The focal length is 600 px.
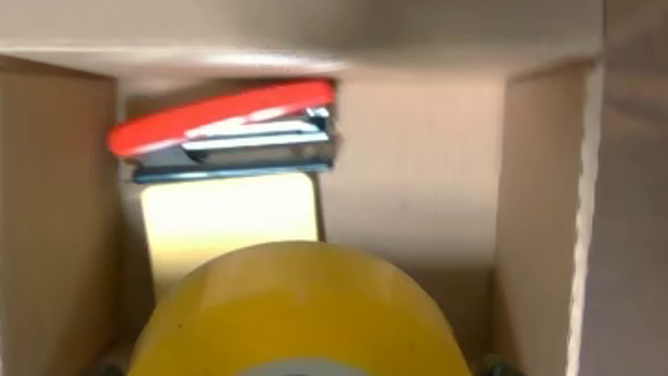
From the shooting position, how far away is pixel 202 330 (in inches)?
2.85

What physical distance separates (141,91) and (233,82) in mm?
46

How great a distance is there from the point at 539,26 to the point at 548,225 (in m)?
0.076

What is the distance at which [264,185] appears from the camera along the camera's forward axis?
0.898ft

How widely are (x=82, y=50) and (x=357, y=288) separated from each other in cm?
14.6

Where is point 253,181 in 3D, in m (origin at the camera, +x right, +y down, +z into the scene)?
(-0.037, -0.003, 0.274)

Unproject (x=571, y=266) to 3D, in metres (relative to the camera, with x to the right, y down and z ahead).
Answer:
(0.077, 0.026, 0.201)

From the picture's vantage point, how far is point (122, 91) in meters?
0.283

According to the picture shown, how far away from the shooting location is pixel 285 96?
0.259 m

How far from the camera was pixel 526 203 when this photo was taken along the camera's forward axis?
24.4cm

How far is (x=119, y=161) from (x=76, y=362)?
0.096 m

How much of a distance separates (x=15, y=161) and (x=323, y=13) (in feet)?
0.384

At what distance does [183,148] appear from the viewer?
0.268 metres

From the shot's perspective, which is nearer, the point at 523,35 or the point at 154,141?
the point at 523,35

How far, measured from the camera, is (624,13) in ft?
0.880

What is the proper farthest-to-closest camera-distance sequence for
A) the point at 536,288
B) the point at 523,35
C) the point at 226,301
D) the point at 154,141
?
1. the point at 154,141
2. the point at 536,288
3. the point at 523,35
4. the point at 226,301

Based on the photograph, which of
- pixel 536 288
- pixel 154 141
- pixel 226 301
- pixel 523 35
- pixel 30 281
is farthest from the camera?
pixel 154 141

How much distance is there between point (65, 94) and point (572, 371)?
0.213 m

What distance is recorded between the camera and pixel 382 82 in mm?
275

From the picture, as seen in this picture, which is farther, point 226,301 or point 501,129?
point 501,129

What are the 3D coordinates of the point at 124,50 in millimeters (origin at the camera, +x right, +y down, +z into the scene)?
(-66, -43, 184)

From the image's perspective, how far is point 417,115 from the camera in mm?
277

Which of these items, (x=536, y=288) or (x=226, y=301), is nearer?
(x=226, y=301)
